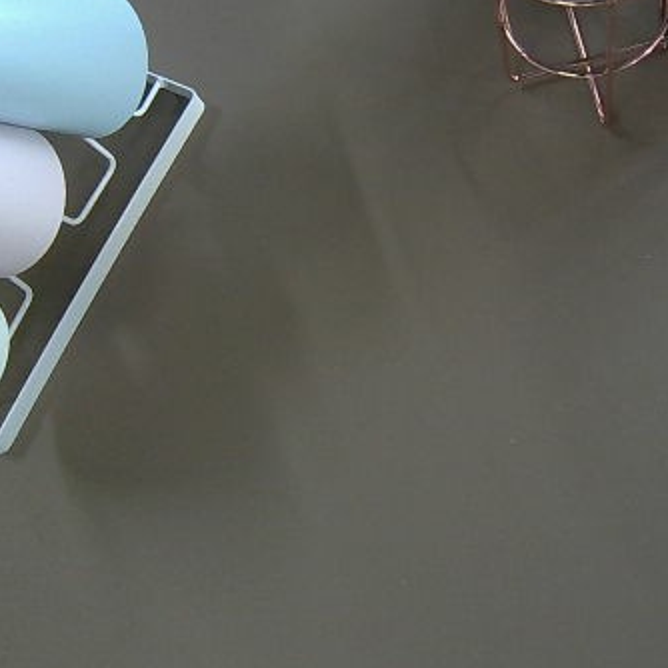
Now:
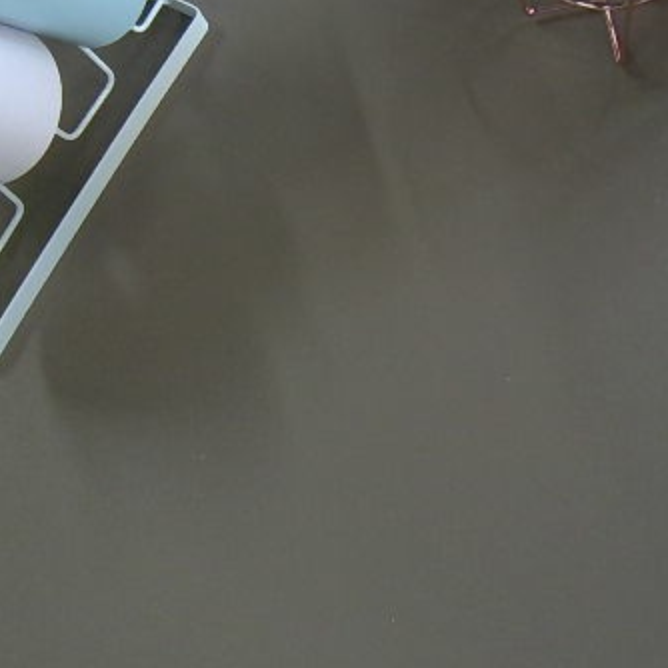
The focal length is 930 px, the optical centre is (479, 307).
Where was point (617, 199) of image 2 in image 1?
[608, 257]
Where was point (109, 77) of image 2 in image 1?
[110, 161]
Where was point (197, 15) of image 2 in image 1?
[193, 96]
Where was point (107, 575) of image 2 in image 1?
[126, 652]
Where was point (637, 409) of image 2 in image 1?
[638, 464]
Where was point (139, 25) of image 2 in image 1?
[138, 109]
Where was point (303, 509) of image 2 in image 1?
[315, 578]
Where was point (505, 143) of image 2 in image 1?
[497, 207]
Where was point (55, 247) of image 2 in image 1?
[64, 329]
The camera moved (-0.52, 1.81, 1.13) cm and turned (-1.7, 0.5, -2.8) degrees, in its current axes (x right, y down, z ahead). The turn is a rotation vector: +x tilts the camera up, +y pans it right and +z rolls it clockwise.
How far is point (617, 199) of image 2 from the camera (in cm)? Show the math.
Match in image 1: (608, 257)
Lens distortion: small
Without the rotation = (608, 257) rotated by (1.7, -0.5, 2.8) degrees = (603, 236)
Parallax in y = 236 − 199 = 37 px
Pixels from centre = 236 − 307 = -71 px
Depth = (focal length × move down − pixels from centre × move ahead) ÷ parallax = (930 × 1.81 − (-71) × 1.13) ÷ 37 = (1683.3 − (-80.23)) ÷ 37 = 1763.53 ÷ 37 = 47.7 cm
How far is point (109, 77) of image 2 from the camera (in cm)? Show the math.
Match in image 1: (110, 161)
Lens distortion: small
Without the rotation = (110, 161) rotated by (1.7, -0.5, 2.8) degrees = (107, 114)
Parallax in y = 114 − 77 = 37 px
Pixels from centre = 114 − 307 = -193 px
Depth = (focal length × move down − pixels from centre × move ahead) ÷ parallax = (930 × 1.81 − (-193) × 1.13) ÷ 37 = (1683.3 − (-218.09)) ÷ 37 = 1901.39 ÷ 37 = 51.4 cm
